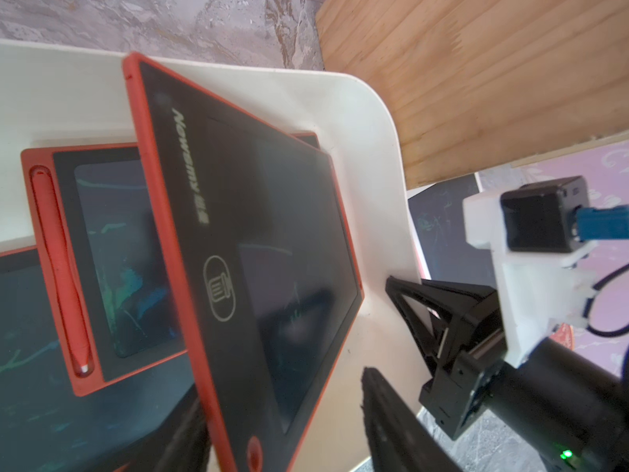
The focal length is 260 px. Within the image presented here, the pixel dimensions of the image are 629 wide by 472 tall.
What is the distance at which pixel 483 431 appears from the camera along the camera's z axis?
1.306ft

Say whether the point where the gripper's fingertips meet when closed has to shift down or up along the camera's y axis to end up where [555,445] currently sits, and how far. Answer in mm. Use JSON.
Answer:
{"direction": "down", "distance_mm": 55}

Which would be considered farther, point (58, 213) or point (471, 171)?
point (471, 171)

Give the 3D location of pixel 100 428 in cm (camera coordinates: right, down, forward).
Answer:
(-13.4, 11.3, 15.5)

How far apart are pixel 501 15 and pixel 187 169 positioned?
0.660 ft

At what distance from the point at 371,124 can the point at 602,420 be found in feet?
0.705

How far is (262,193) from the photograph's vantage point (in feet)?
0.412

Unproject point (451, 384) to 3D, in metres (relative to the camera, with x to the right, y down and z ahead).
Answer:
(0.083, 0.085, 0.172)

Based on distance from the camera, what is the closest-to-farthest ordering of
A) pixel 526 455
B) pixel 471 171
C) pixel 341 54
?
1. pixel 471 171
2. pixel 341 54
3. pixel 526 455

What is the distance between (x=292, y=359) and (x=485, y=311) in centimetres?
13.7

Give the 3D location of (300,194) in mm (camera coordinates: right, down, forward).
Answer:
(-10, -25, 169)

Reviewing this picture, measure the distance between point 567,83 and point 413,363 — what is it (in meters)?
0.213

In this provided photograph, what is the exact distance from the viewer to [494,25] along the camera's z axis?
170 millimetres

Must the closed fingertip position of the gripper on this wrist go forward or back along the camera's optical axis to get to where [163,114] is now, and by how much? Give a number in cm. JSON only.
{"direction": "back", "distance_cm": 1.9}

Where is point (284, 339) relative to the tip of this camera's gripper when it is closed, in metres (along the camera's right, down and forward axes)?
(-0.005, -0.006, 0.022)

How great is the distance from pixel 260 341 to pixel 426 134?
0.196m

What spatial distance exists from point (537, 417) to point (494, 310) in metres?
0.054

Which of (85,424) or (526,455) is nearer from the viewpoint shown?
(85,424)

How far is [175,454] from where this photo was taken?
0.060m

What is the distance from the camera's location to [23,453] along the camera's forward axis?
0.442ft

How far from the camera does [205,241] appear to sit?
3.22 inches

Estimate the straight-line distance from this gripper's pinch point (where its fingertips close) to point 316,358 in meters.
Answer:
0.051

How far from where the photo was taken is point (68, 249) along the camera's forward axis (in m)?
0.145

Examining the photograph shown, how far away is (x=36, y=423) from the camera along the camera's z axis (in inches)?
5.45

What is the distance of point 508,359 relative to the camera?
162 mm

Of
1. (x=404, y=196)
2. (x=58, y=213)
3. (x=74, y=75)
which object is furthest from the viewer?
(x=404, y=196)
